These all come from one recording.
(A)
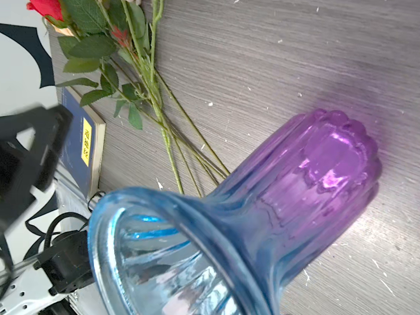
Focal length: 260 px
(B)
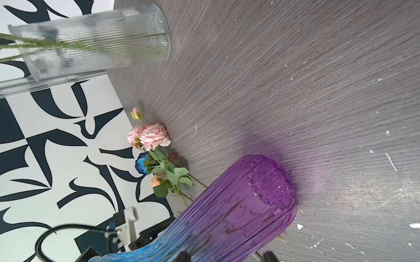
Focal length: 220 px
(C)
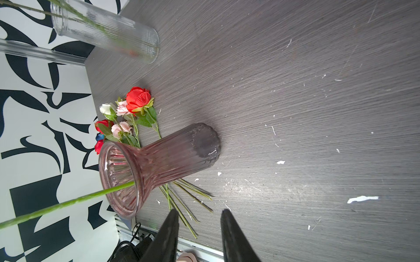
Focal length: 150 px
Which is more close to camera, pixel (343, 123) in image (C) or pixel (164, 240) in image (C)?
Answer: pixel (164, 240) in image (C)
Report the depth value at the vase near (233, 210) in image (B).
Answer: 23.9 centimetres
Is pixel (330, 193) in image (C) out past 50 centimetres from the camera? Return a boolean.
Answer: false
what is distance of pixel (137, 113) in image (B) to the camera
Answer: 66.4 centimetres
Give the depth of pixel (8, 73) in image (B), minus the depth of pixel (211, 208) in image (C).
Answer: 29.3 centimetres
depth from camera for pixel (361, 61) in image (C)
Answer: 19.8 centimetres
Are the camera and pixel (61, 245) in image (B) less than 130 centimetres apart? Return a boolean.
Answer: true
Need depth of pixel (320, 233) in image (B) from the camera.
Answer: 25.6 centimetres
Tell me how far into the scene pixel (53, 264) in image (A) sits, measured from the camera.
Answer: 44.5 centimetres
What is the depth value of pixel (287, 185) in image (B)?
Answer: 25.2 centimetres
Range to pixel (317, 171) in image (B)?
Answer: 23.2 centimetres
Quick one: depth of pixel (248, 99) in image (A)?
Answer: 30.7 centimetres
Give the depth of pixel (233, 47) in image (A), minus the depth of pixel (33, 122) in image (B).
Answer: -41.8 centimetres
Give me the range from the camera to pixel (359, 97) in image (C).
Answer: 20.3 centimetres
